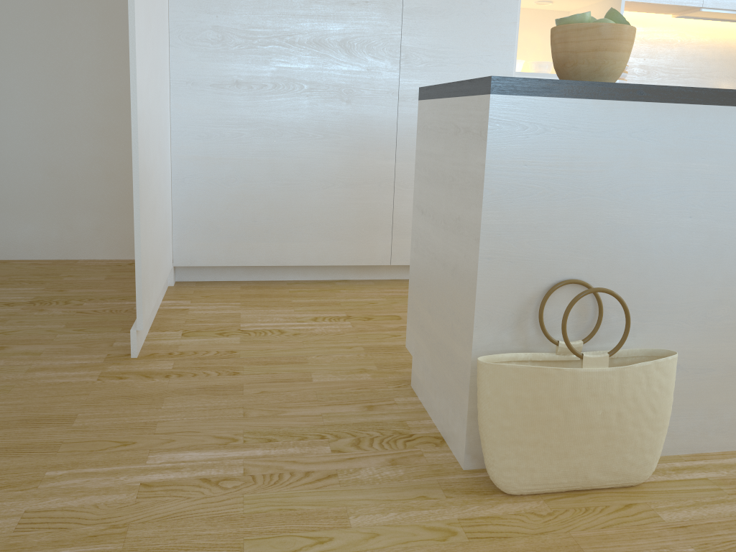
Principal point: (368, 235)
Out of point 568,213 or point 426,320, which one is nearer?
point 568,213

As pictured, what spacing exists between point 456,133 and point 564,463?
838 mm

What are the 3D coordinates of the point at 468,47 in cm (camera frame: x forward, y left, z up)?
(320, -51, 95)

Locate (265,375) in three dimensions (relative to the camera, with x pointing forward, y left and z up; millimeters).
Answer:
(2103, 339, -462)

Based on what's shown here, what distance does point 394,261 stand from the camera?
11.0ft

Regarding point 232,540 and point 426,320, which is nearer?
point 232,540

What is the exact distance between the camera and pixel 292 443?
65.9 inches

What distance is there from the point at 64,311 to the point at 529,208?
208 centimetres

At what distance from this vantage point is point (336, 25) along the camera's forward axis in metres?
3.06

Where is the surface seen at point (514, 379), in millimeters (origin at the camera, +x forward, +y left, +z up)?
(1413, -325, -318)

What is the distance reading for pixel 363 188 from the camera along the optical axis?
3233 mm

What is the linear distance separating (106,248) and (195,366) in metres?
1.78

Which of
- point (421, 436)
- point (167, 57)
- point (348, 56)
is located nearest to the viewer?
point (421, 436)

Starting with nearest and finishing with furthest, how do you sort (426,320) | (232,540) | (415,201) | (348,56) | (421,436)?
(232,540), (421,436), (426,320), (415,201), (348,56)

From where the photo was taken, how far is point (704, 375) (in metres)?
1.66

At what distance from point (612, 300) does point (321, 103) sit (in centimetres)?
193

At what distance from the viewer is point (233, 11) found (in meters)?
2.96

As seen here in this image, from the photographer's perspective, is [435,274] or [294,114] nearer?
[435,274]

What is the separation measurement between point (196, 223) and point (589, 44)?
2.13 metres

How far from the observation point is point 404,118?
321 centimetres

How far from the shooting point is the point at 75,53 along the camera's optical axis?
3.42m

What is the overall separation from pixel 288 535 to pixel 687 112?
1311 mm

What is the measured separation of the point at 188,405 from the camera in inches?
73.6
